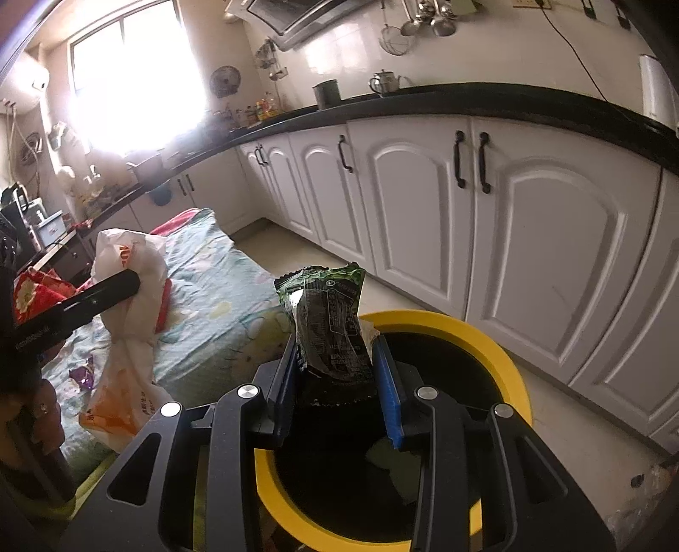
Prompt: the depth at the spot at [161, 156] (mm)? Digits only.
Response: 1378

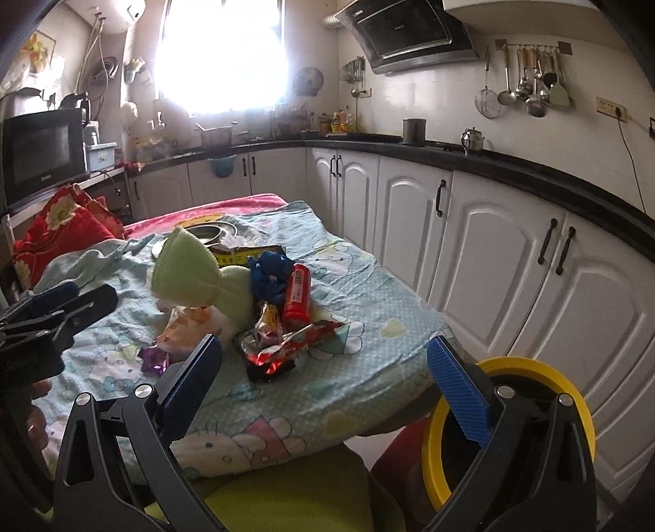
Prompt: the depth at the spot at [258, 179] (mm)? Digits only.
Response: 1607

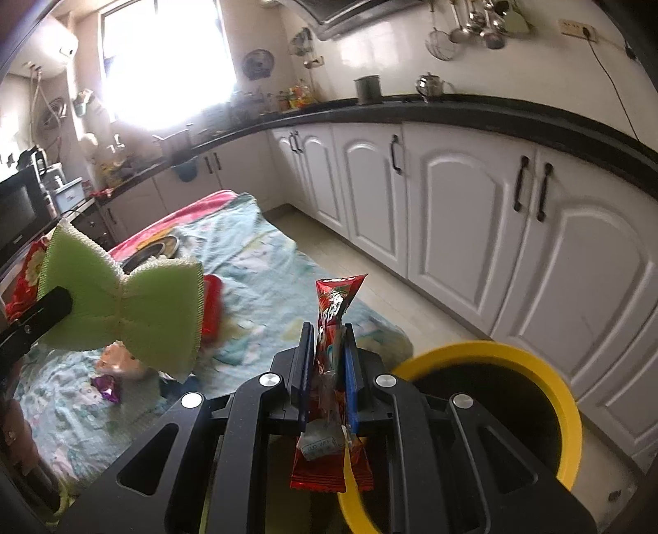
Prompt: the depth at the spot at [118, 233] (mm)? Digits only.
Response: 1274

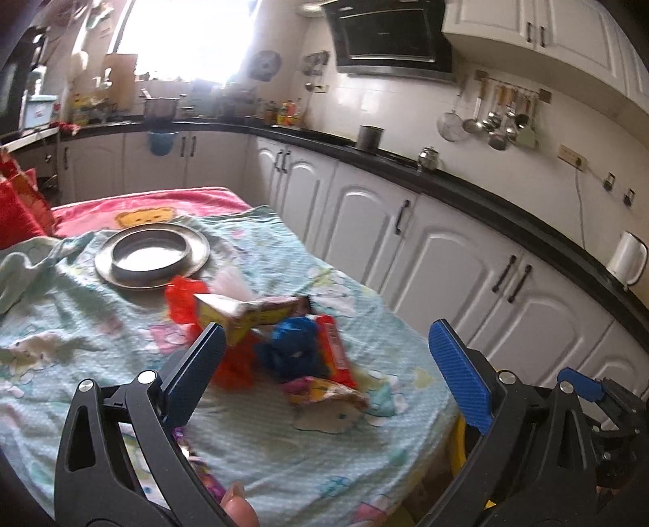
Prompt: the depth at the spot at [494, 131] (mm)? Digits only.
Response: 918

